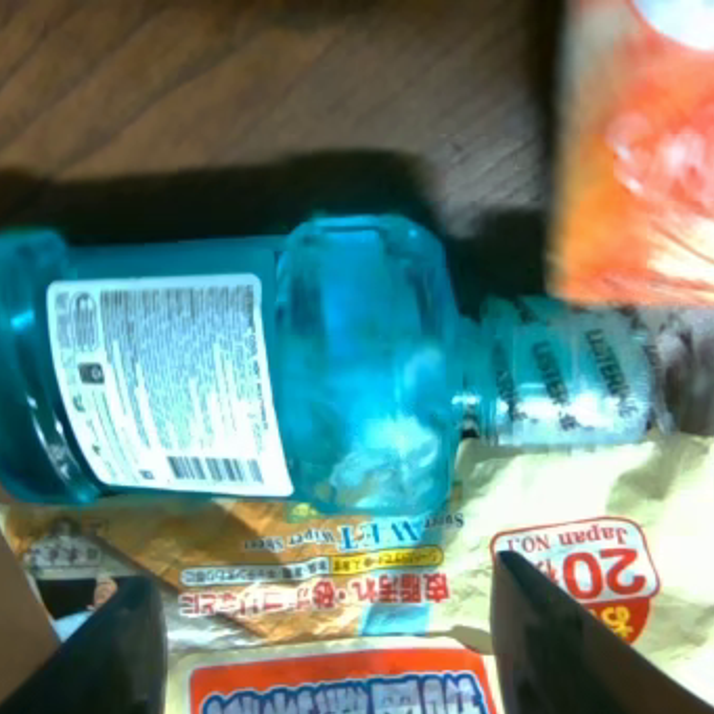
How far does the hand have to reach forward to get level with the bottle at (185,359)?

The bottle at (185,359): 5.8 centimeters.

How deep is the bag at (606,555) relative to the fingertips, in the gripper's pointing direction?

Around 4.4 centimeters to go.

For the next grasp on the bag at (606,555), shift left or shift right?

Right, that's it.

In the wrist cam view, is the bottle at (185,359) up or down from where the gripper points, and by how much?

1.5 centimeters up.

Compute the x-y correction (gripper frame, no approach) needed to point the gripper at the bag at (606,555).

It's 6.4 centimeters right and 2.4 centimeters down.

